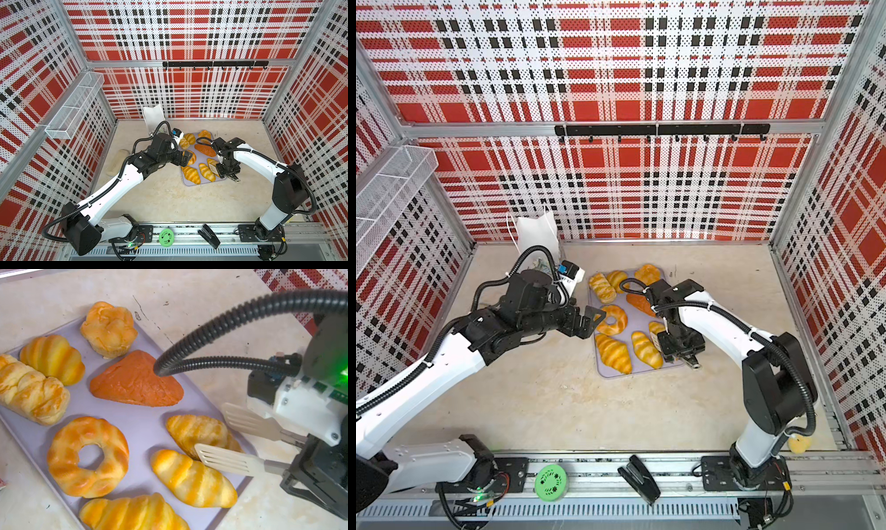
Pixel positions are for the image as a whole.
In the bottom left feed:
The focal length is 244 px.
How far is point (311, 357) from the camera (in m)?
0.16
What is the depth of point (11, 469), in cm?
31.5
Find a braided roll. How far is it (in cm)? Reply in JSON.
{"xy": [24, 390], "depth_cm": 31.2}
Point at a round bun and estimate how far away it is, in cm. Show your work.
Pixel: (108, 329)
Edges: (95, 352), (123, 307)
Apparent size = √((123 - 95)² + (352 - 307)²) = 53 px
True size ≈ 8.2 cm
Depth = focal length × true size / apparent size = 244 × 8.2 / 53 = 37.8 cm
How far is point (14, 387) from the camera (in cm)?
31.5
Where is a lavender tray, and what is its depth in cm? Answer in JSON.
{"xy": [142, 426], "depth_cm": 37.9}
